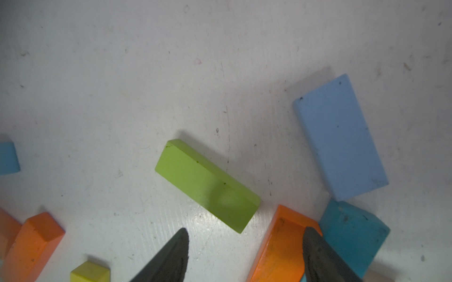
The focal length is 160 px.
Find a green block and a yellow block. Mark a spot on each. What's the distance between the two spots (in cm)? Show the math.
Green block: at (186, 168), depth ≈ 10.8 cm
Yellow block: at (90, 272), depth ≈ 14.3 cm
Offset across the image ≈ 13.5 cm
Depth offset = 14.3 - 10.8 = 3.5 cm
Straight-line distance = √(offset across the image² + depth offset²) = √(13.5² + 3.5²) = 13.9 cm
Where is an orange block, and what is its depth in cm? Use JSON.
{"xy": [278, 264], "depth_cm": 10.1}
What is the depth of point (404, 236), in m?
0.095
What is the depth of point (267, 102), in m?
0.101
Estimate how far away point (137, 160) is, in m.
0.125
